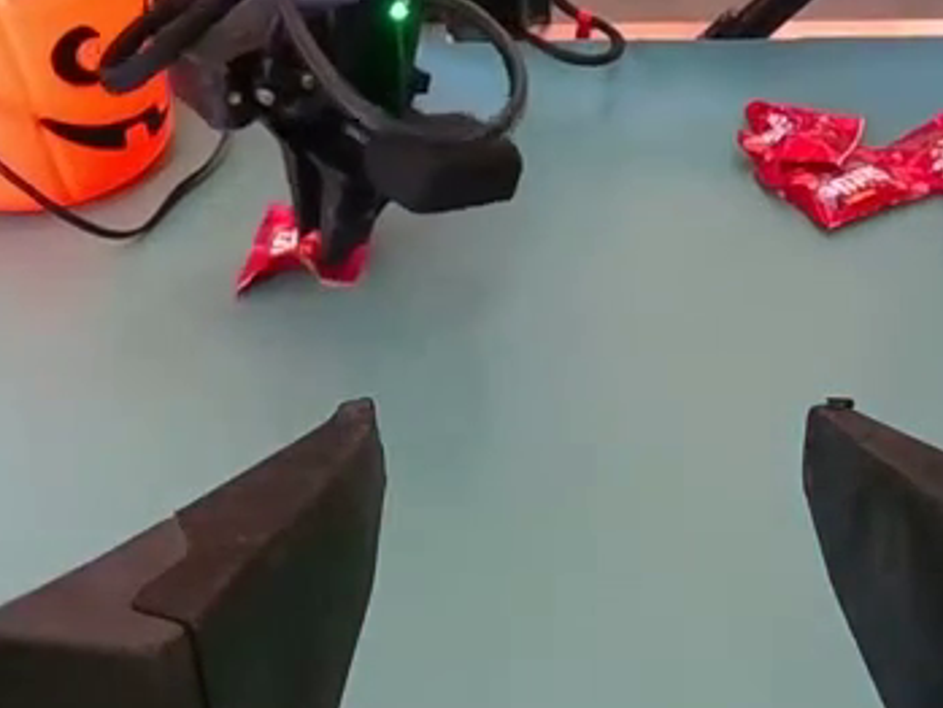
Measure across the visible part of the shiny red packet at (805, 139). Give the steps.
Real span ~ 6.5 cm
Edge pixels: (742, 131), (854, 146)
Span in the image = sqrt((854 - 742)**2 + (146 - 131)**2) = 113 px
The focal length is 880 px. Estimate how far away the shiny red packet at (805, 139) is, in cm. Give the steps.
Depth = focal length * real span / span in the image = 880 * 6.5 / 113 = 50.6 cm
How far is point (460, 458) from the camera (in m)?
0.335
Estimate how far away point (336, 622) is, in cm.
8.8
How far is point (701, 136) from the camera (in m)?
0.539
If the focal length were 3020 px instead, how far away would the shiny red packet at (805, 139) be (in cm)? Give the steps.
Depth = focal length * real span / span in the image = 3020 * 6.5 / 113 = 173.7 cm
